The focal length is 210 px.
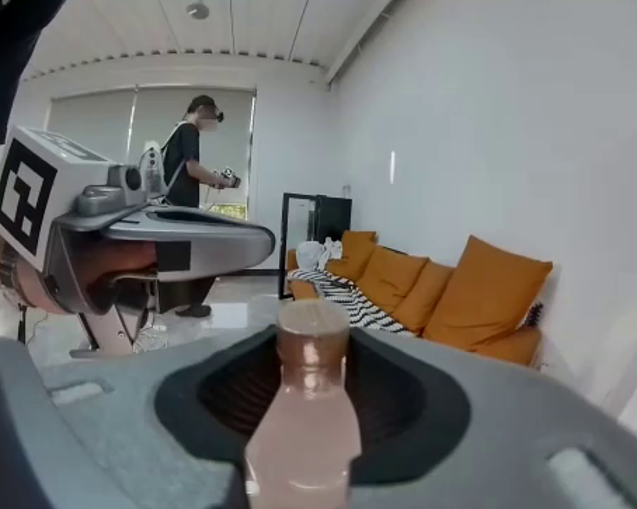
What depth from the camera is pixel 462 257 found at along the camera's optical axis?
3.102 ft

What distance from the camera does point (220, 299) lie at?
2.188m

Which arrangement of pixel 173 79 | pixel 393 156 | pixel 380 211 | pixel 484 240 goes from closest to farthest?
pixel 484 240, pixel 393 156, pixel 380 211, pixel 173 79

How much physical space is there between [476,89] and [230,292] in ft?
9.149

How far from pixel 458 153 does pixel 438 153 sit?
0.152 meters

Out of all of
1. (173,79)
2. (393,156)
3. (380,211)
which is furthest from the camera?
(173,79)

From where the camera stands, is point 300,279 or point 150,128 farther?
point 150,128

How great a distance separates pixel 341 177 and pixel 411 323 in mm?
1951

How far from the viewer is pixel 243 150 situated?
2613 mm

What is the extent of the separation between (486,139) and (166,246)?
1.278 meters

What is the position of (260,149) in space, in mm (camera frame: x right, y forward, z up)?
(-787, 2550, 1411)

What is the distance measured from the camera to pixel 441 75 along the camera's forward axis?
93.6 cm

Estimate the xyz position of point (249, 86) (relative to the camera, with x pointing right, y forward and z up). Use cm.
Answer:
(-97.1, 229.9, 233.7)

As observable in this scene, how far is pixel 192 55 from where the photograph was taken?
1.797 metres

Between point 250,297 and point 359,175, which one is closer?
point 359,175

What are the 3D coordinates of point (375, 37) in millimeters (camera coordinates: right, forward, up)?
(623, 1467, 2206)

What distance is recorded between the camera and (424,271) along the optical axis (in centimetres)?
110.4

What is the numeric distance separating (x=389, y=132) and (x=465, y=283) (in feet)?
4.401

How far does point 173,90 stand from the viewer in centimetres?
207.2

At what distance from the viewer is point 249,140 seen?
2596mm

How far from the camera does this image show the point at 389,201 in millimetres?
1632

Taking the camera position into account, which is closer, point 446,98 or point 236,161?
point 446,98

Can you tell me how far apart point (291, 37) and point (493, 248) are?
9.556 feet
